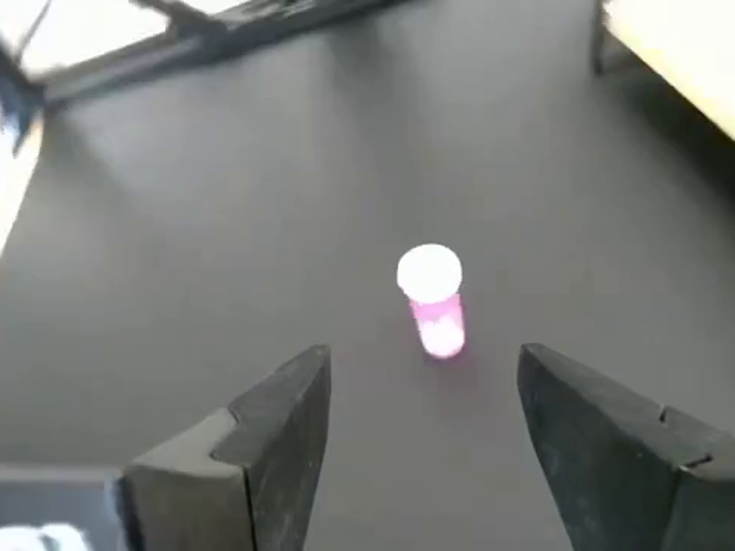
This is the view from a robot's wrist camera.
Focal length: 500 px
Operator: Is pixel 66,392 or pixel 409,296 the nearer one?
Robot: In this photo, of pixel 66,392 and pixel 409,296, the one closer to the camera is pixel 409,296.
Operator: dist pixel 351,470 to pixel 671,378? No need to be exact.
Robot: distance from pixel 351,470 to pixel 671,378 is roughly 0.15 m
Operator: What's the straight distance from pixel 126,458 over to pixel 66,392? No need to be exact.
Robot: A straight line from pixel 126,458 to pixel 66,392 would be 0.07 m long.
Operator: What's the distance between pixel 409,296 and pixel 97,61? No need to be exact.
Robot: The segment joining pixel 409,296 and pixel 97,61 has a length of 0.49 m.
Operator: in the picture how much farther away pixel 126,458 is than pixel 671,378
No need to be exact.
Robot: The range offset of pixel 126,458 beyond pixel 671,378 is 0.04 m.
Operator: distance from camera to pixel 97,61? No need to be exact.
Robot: The distance between the lens and pixel 97,61 is 0.52 m.
